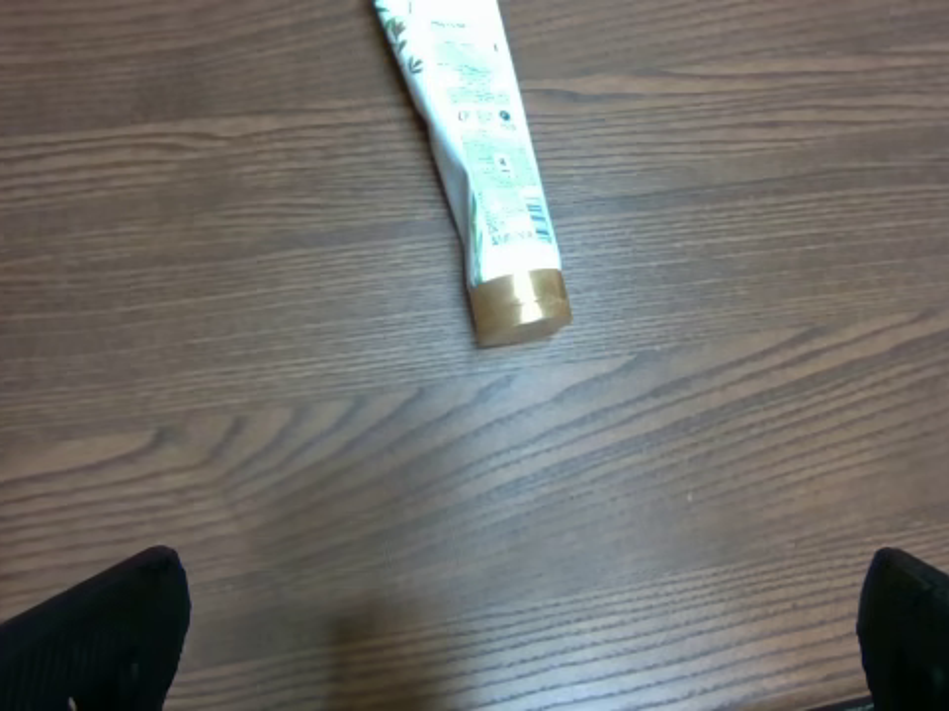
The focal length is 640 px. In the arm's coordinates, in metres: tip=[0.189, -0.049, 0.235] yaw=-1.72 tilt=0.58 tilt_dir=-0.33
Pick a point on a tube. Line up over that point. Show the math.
Tube: at (445, 32)
Where the gripper would land: (454, 474)
Error right in the image ≈ -0.012 m
Error up in the image ≈ 0.228 m
Image right, in the arm's axes = (cos(yaw), sin(yaw)) = (cos(-1.72), sin(-1.72)) = (-0.149, -0.989)
Image up, in the arm's axes = (-sin(yaw), cos(yaw)) = (0.989, -0.149)
Move = error right × image right + error up × image up = -0.012 × (-0.149, -0.989) + 0.228 × (0.989, -0.149) = (0.227, -0.022) m
New position = tip + move = (0.189, -0.049) + (0.227, -0.022) = (0.416, -0.071) m
Distance to move = √(0.227² + (-0.022)²) = 0.228 m
Lined up before moving (within 0.02 m)? 0.228 ≥ 0.02, so no
